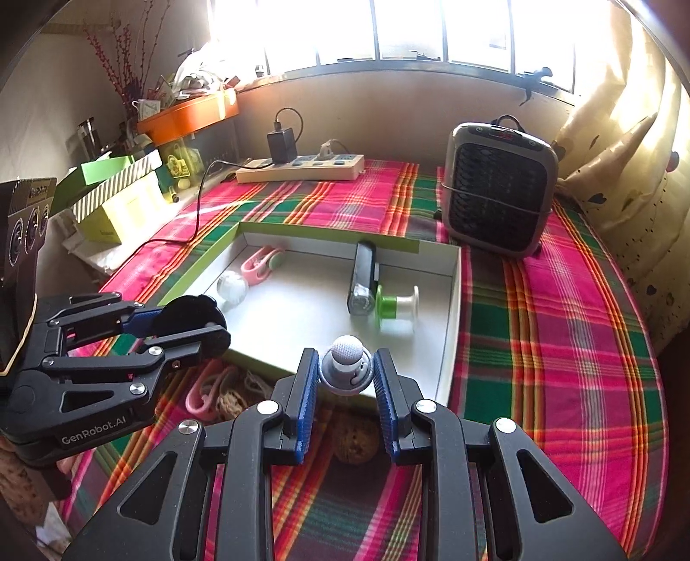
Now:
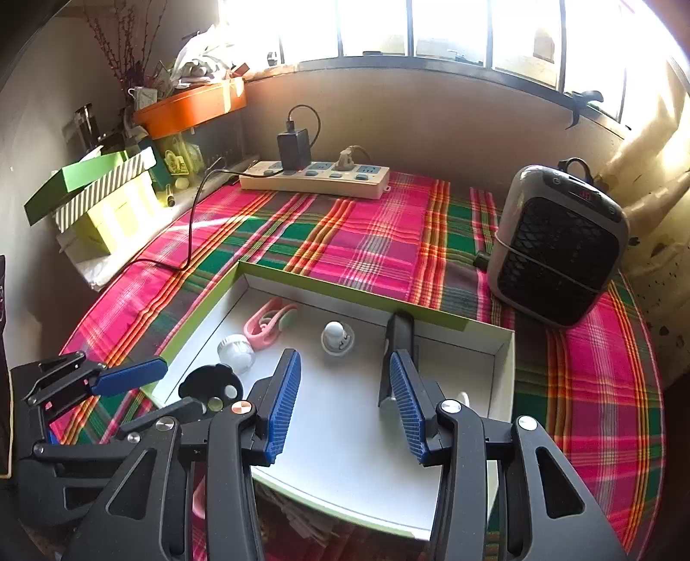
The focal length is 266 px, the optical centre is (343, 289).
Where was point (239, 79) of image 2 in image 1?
[232, 90]
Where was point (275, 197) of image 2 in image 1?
[267, 186]
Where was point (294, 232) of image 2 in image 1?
[283, 207]
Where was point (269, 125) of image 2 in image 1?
[260, 130]
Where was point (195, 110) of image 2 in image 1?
[195, 117]
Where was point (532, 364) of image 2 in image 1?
[489, 283]
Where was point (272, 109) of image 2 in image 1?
[261, 115]
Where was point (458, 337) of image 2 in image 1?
[415, 260]
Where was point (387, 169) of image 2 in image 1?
[361, 156]
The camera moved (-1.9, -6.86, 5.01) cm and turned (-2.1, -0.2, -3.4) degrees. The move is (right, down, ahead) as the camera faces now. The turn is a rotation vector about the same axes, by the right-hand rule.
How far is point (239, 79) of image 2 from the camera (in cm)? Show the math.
Match in image 1: (232, 90)
Lens distortion: too large to triangulate
Estimated depth ≈ 40.1 cm
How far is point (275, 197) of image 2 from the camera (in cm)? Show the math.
Match in image 1: (267, 186)
Lens distortion: too large to triangulate
Estimated depth ≈ 39.2 cm
